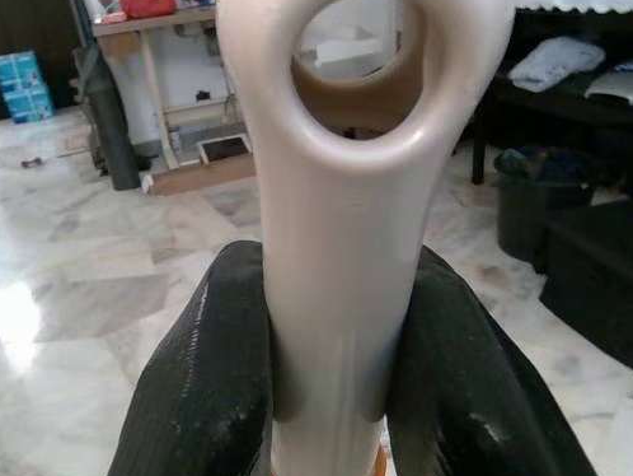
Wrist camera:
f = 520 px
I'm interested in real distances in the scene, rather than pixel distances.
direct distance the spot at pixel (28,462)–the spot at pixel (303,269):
127.9 cm
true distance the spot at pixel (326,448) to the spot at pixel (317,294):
3.4 cm
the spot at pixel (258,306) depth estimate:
7.1 cm
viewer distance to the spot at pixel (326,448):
8.6 cm
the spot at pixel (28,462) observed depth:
107.7 cm
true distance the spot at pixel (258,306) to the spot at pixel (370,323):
1.5 cm
